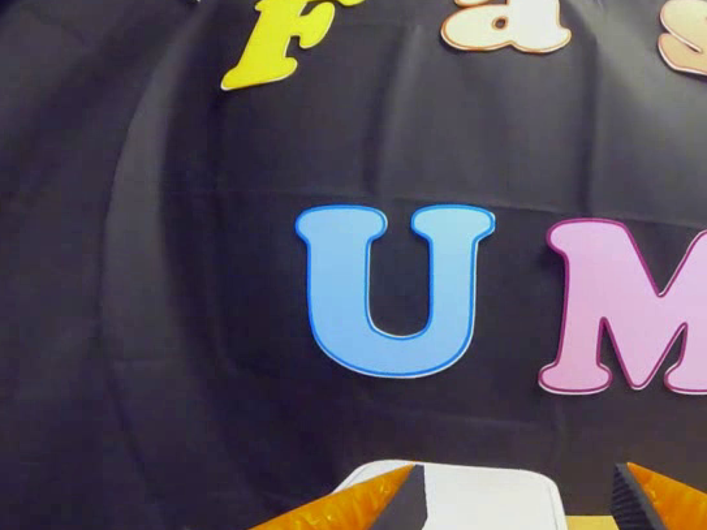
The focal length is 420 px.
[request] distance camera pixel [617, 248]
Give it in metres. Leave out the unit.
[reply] 0.530
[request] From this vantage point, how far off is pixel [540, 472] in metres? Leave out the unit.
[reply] 0.577
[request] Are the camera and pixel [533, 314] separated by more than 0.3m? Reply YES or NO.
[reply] YES
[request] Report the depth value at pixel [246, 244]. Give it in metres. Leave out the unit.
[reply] 0.801
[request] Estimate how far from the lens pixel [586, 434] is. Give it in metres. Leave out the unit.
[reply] 0.544
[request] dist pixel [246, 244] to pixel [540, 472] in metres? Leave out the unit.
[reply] 0.715
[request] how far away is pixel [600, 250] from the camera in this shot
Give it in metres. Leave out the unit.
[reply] 0.541
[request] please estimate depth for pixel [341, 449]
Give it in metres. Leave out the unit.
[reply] 0.725
